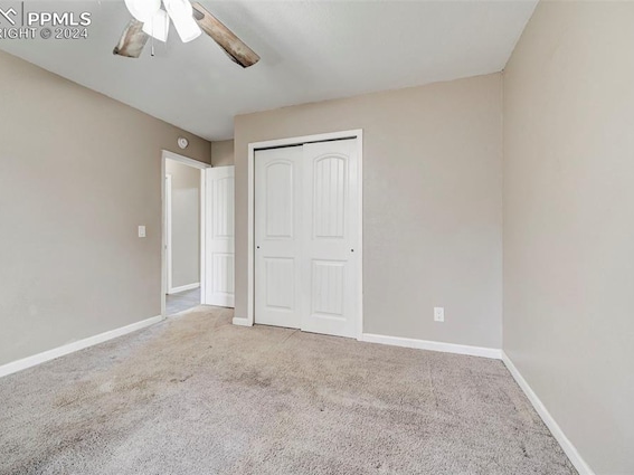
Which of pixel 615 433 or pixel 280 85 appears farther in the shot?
pixel 280 85

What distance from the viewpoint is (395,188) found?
8.87 feet

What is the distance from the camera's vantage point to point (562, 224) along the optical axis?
1.41 meters

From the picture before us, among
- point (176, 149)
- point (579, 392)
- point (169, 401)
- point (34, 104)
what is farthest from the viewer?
point (176, 149)

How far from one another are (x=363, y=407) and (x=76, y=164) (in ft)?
10.4

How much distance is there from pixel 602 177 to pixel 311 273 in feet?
7.68

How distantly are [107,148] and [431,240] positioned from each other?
337 cm

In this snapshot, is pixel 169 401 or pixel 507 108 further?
pixel 507 108

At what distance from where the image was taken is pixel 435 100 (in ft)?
8.44

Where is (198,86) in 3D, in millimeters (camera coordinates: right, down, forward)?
(-1124, -1426, 2582)

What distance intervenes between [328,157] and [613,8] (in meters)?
2.12

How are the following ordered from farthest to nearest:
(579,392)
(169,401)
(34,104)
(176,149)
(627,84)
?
(176,149), (34,104), (169,401), (579,392), (627,84)

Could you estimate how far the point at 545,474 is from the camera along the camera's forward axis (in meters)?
1.25

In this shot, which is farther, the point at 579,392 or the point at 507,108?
the point at 507,108

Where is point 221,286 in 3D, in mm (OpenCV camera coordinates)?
(-1423, 733, 4081)

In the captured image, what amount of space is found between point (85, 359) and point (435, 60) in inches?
151

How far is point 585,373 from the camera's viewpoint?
1231 millimetres

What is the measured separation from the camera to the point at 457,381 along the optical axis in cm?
203

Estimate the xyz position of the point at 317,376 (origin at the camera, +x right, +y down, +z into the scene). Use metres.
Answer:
(0.00, 1.05, 2.09)

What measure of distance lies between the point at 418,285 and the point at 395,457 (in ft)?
5.07

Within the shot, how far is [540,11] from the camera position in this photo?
1.65 m

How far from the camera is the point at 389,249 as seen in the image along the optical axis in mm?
2719

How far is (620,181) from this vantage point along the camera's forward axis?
40.7 inches
